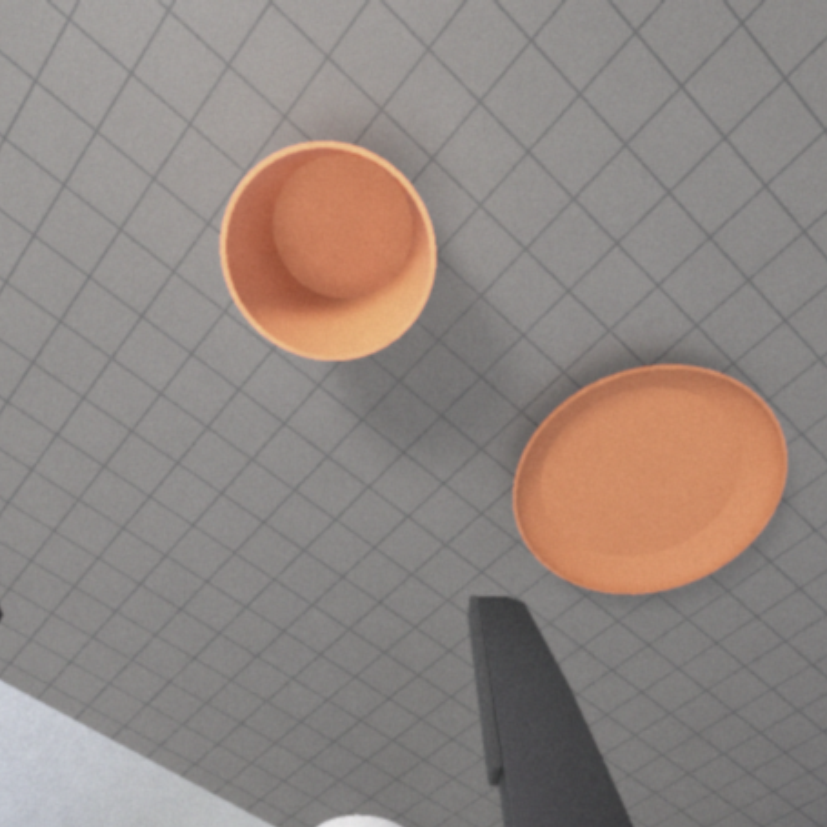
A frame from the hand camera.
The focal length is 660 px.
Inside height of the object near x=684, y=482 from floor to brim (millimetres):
13 mm
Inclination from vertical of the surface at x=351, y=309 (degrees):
8°
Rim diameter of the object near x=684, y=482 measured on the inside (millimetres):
135 mm
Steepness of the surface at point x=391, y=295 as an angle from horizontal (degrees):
82°
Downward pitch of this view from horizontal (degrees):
65°
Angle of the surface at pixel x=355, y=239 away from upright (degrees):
90°
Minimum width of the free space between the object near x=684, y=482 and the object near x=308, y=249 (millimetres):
96 mm
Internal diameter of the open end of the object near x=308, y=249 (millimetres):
77 mm
